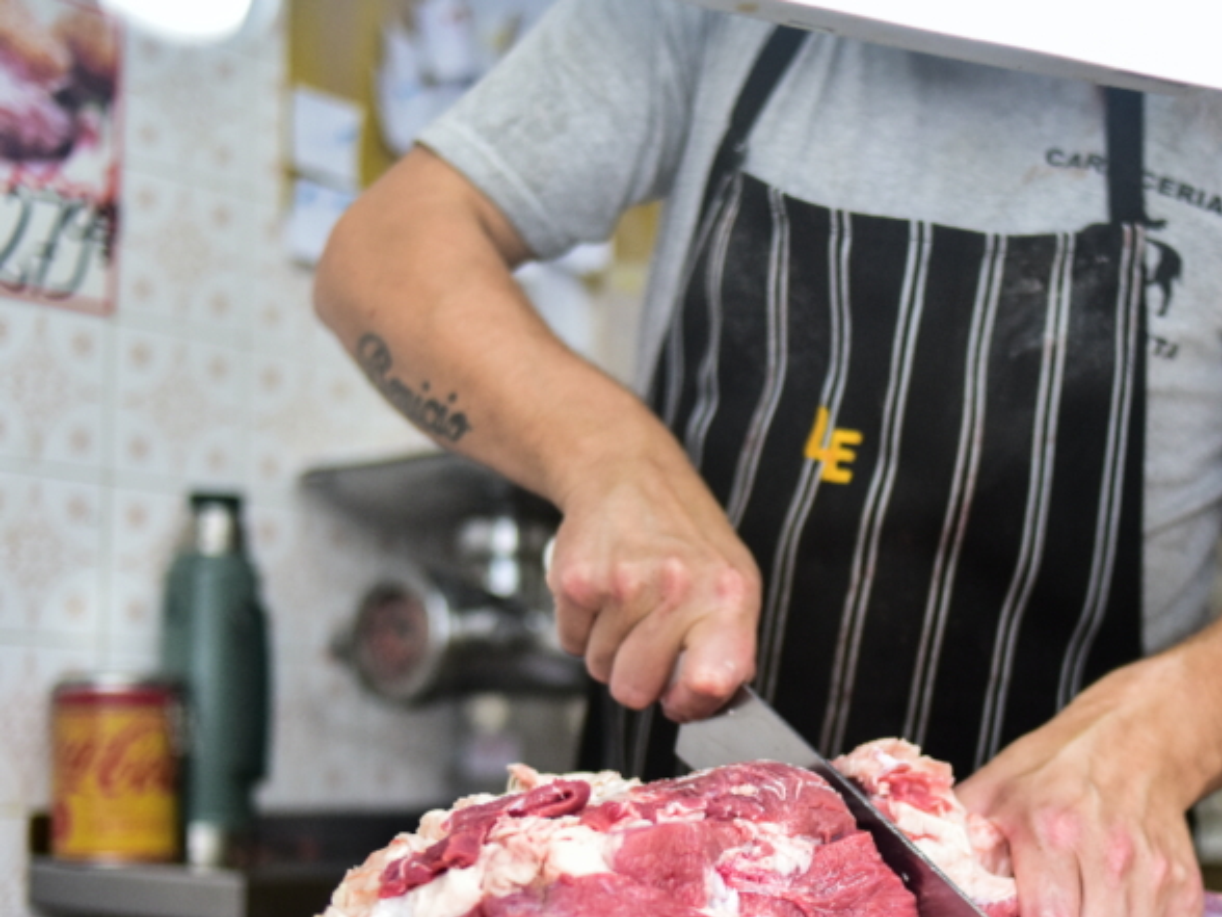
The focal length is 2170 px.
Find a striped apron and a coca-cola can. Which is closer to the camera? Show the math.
Striped apron: at (913, 454), depth ≈ 137.1 cm
Coca-cola can: at (115, 768), depth ≈ 183.7 cm
Comparison: 137.1 < 183.7
Closer to the camera: striped apron
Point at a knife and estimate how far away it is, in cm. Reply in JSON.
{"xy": [896, 849], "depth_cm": 112.5}
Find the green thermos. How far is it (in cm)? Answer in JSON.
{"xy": [219, 676], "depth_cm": 193.3}
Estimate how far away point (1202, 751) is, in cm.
125.7
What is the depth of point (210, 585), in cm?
194.2
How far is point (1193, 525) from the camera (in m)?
1.451
